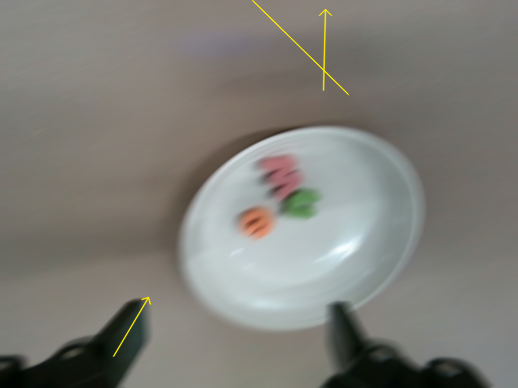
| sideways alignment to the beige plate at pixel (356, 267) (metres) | 0.104 right |
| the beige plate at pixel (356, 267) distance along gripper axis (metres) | 0.134 |
